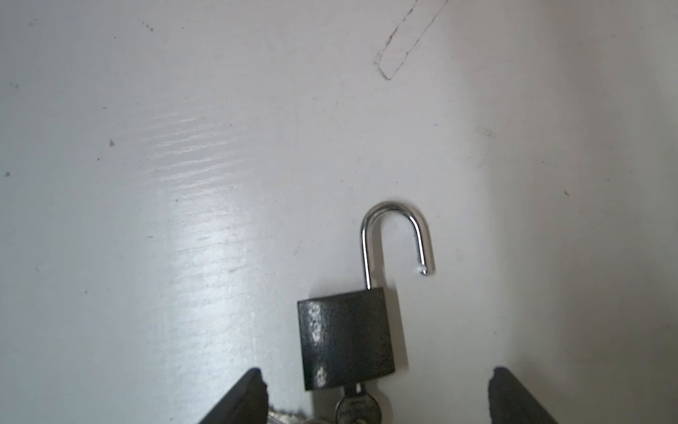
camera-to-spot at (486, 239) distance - 4.8 inches
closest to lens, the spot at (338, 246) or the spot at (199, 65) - the spot at (338, 246)
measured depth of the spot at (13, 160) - 6.1 inches
